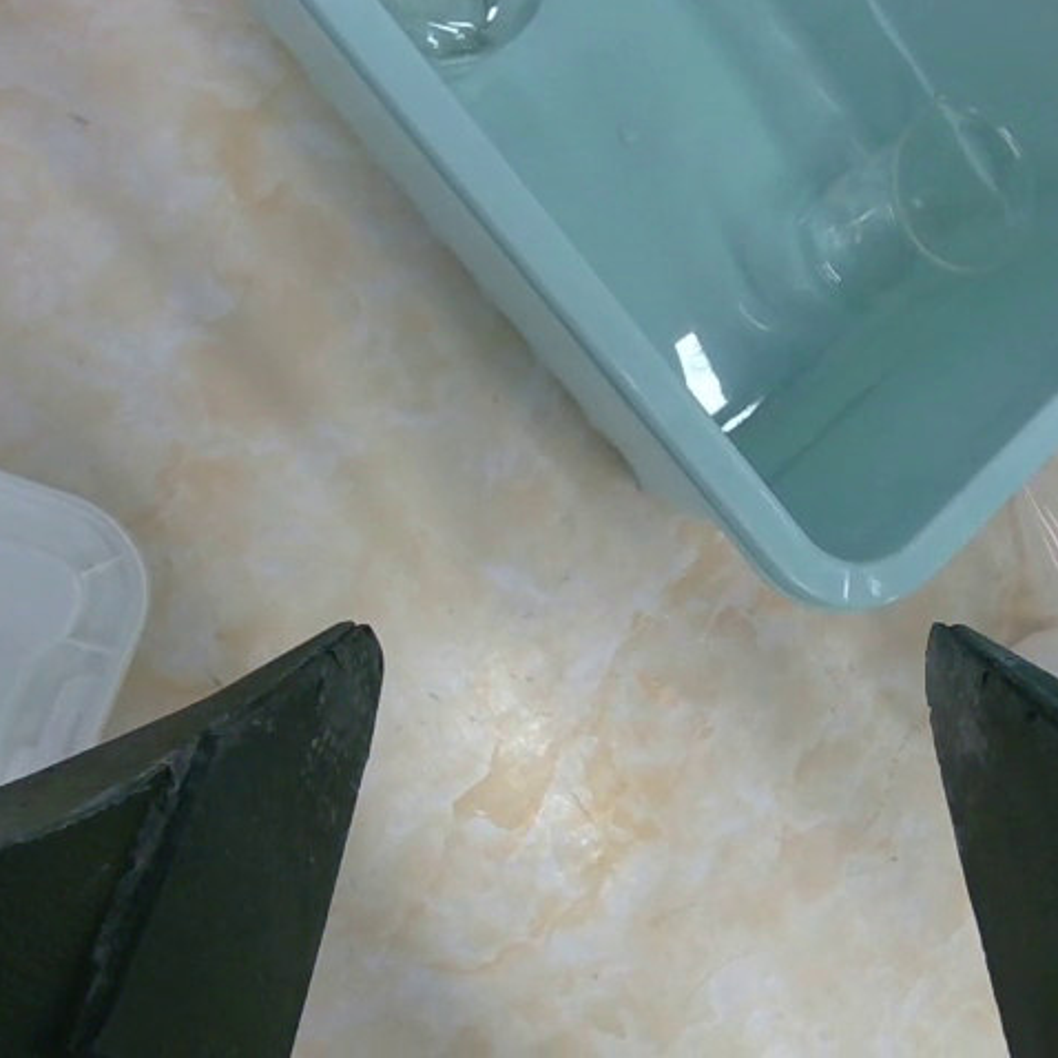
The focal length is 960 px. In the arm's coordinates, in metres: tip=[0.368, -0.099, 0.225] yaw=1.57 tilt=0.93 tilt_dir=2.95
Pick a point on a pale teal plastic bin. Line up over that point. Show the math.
Pale teal plastic bin: pixel (596, 151)
Going straight down, the gripper lands at: (509, 597)
Error right in the image: about 0.031 m
Error up in the image: about 0.167 m
Image right, in the arm's axes = (cos(yaw), sin(yaw)) = (cos(1.57), sin(1.57)) = (0.001, 1.000)
Image up, in the arm's axes = (-sin(yaw), cos(yaw)) = (-1.000, 0.001)
Move = error right * image right + error up * image up = 0.031 * (0.001, 1.000) + 0.167 * (-1.000, 0.001) = (-0.167, 0.031) m
Goal = tip + move = (0.368, -0.099) + (-0.167, 0.031) = (0.201, -0.068) m
Distance to move = sqrt((-0.167)^2 + 0.031^2) = 0.170 m
Lined up to begin with (within 0.02 m)? 0.170 >= 0.02, so no
